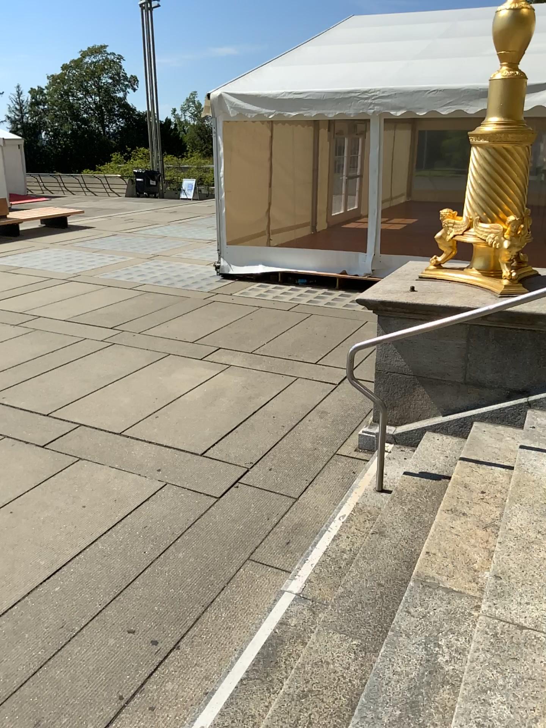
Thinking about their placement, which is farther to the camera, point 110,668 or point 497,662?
point 110,668

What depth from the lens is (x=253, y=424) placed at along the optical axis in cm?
472

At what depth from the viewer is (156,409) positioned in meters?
4.91

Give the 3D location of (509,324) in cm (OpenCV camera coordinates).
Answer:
(146, -20, 373)

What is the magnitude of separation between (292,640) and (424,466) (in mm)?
1525

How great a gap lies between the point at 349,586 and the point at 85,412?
2.90 m

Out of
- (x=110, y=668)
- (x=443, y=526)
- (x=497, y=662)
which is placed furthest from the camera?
(x=443, y=526)

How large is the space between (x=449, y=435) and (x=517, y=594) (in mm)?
1871

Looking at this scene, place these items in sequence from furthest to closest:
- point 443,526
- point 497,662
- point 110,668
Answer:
point 443,526
point 110,668
point 497,662

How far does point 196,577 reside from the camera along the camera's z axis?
310 cm

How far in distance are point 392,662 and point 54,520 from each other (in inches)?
88.5

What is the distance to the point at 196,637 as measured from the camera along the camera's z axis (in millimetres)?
2717

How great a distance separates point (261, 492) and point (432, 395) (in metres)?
1.32

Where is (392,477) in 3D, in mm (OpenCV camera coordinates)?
(742, 749, 3721)

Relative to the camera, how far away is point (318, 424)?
15.6 feet

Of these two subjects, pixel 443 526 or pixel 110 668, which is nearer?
pixel 110 668

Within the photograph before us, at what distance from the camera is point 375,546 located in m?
2.91

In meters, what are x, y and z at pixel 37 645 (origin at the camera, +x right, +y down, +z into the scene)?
(-1.04, 1.28, 2.68)

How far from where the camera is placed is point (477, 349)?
3.87 meters

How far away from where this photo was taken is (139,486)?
12.9 feet

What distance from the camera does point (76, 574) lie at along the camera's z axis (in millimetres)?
3115

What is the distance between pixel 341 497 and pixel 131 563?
1.31 meters
